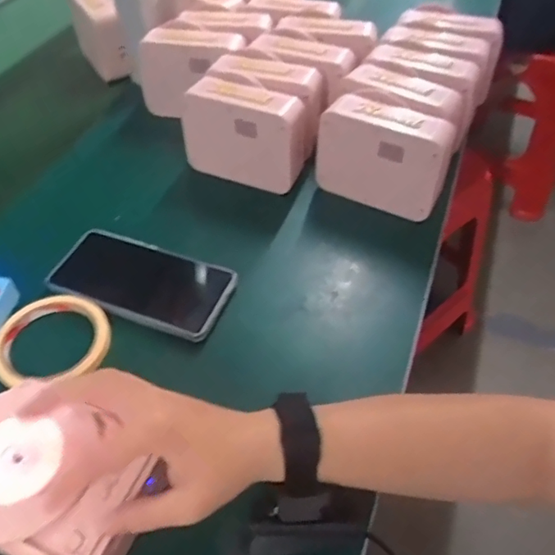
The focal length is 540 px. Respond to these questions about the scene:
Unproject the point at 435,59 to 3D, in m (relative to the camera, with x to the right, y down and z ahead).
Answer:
(0.174, -0.240, 0.586)

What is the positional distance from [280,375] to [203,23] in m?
0.427

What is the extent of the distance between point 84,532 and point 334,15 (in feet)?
1.996

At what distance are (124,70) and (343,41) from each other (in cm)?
33.0

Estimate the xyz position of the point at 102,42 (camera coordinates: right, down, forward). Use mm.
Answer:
(-242, -325, 730)

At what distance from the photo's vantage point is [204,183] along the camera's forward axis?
591mm

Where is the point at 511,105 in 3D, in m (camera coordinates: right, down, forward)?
(0.735, -0.542, 1.687)

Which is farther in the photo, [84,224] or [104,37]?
[104,37]

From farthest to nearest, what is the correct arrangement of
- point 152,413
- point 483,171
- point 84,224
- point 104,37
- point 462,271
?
point 462,271, point 483,171, point 104,37, point 84,224, point 152,413

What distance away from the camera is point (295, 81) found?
1.818 feet

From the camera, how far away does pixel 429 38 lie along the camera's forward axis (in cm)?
63.1

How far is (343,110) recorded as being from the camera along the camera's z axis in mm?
518

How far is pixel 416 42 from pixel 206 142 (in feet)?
0.893

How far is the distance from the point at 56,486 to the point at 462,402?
0.281m

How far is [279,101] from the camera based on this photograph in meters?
0.531

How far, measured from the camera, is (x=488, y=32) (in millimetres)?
628

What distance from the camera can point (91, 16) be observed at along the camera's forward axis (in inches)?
27.84

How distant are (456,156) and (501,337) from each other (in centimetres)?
87.5

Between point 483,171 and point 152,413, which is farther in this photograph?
point 483,171

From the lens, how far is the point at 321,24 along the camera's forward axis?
63.8 cm

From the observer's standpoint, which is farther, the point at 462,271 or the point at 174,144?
the point at 462,271

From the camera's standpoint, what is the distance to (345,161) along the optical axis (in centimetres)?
54.4

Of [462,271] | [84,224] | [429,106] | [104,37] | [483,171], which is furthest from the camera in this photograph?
[462,271]
